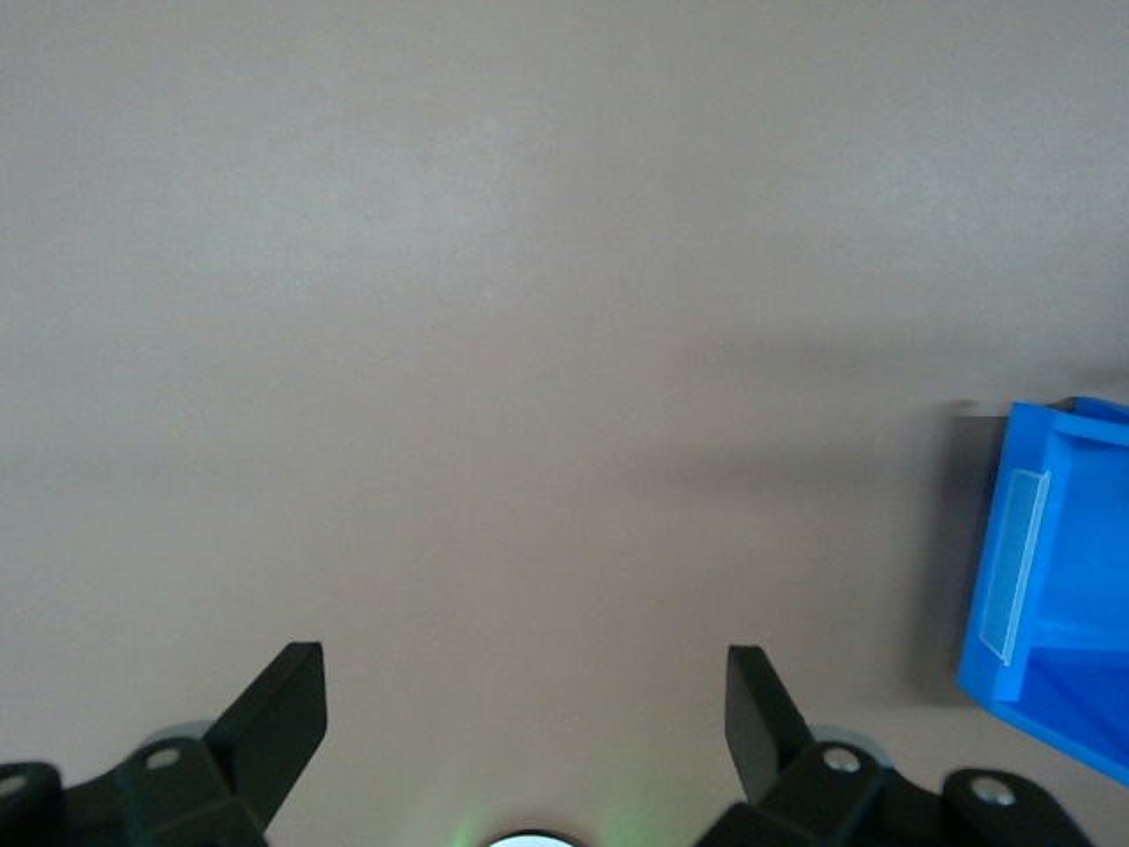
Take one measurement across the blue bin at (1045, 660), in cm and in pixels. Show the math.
Physical span ≈ 25.0 cm
Edge pixels: (1043, 406), (1043, 740)
Span in pixels = 740 - 406 = 334 px
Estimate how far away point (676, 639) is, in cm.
61.1
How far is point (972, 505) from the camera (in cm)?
56.6
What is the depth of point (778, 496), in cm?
57.6
